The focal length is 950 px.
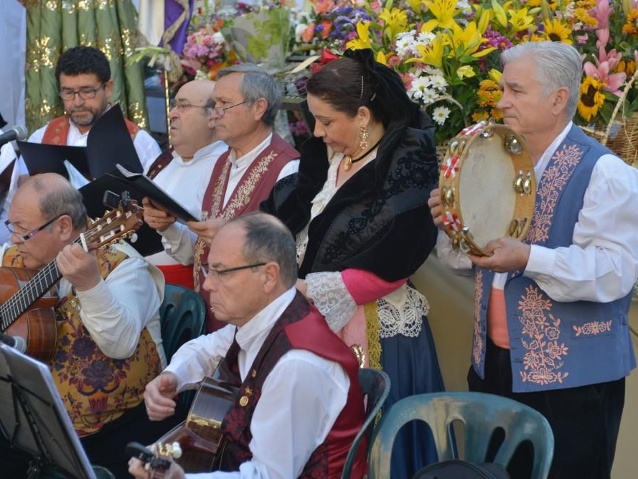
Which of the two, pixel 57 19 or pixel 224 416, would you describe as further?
pixel 57 19

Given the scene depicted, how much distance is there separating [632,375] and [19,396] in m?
2.43

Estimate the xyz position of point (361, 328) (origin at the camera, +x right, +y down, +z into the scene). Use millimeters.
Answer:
(149, 314, 3360)

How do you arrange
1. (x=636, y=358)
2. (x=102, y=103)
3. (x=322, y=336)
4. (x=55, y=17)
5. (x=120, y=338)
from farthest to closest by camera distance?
(x=55, y=17)
(x=102, y=103)
(x=636, y=358)
(x=120, y=338)
(x=322, y=336)

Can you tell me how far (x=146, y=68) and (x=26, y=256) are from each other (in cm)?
267

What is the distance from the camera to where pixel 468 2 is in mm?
4065

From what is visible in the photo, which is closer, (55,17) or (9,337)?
(9,337)

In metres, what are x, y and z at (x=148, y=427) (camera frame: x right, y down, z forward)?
(-0.60, 0.67, 3.39)

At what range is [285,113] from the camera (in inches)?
204

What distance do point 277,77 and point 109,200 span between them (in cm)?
178

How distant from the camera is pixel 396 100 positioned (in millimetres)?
3291

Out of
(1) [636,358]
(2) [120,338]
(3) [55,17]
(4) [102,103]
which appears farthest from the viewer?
(3) [55,17]

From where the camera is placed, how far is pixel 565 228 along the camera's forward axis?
2915mm

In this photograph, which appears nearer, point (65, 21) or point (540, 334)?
point (540, 334)

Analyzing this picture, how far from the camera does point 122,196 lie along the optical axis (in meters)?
3.19

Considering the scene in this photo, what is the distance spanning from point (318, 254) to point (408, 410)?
2.79 feet

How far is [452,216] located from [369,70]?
0.86 m

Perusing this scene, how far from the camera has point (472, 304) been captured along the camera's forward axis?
13.1 feet

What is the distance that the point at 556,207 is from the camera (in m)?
2.92

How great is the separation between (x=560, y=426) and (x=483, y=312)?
431 mm

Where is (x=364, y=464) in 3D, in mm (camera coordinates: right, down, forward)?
(134, 659, 2786)

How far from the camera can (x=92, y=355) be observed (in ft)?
10.9

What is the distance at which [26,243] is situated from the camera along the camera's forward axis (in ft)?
11.3
